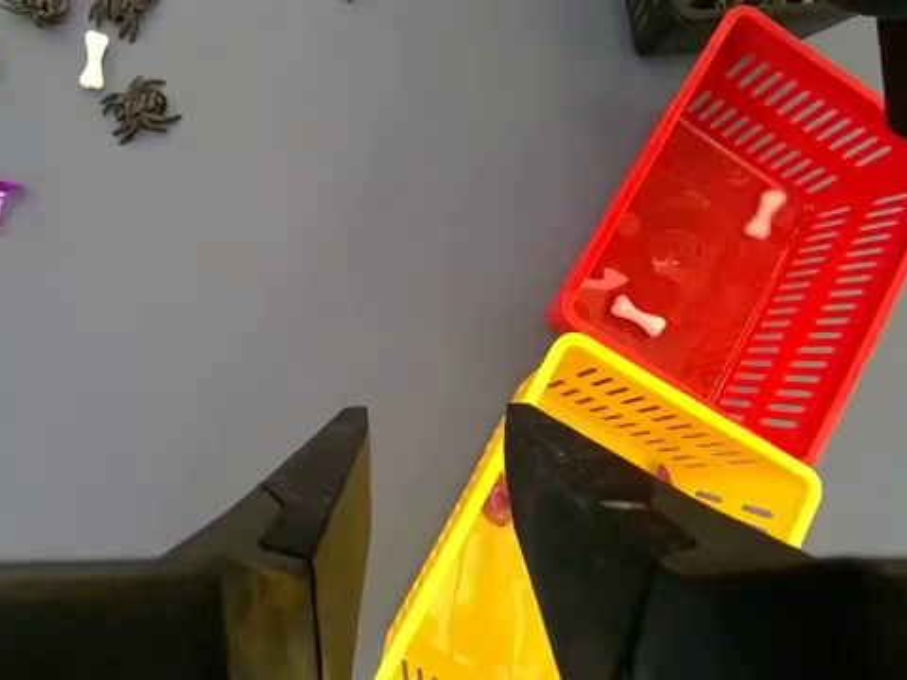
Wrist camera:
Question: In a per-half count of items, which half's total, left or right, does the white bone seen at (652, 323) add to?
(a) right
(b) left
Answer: (a) right

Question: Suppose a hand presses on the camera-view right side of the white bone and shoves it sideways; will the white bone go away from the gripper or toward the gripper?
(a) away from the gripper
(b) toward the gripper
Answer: (b) toward the gripper

